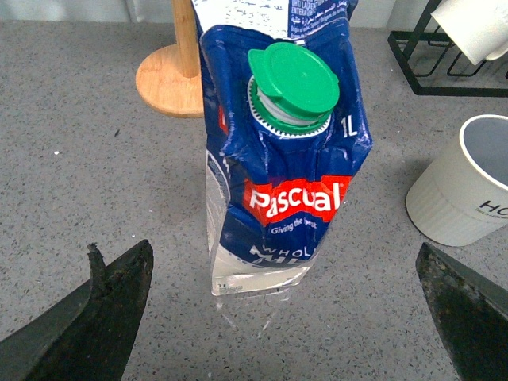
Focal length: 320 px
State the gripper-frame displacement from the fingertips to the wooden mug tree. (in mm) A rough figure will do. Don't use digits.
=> Left one hundred thirteen millimetres, up one millimetre, forward three hundred twenty-eight millimetres.
